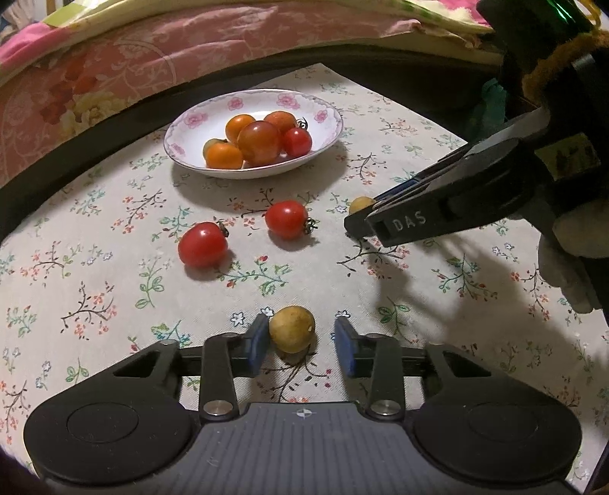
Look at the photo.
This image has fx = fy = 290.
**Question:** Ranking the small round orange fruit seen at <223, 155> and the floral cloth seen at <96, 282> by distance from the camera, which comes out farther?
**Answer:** It's the small round orange fruit.

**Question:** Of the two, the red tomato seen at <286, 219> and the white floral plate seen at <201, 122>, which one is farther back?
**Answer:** The white floral plate is the more distant one.

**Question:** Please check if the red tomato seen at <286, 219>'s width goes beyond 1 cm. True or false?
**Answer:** true

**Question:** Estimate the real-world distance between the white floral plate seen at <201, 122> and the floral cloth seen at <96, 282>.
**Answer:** 21.2 cm

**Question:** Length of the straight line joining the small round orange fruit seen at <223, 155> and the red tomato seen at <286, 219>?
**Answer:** The distance is about 8.1 cm.

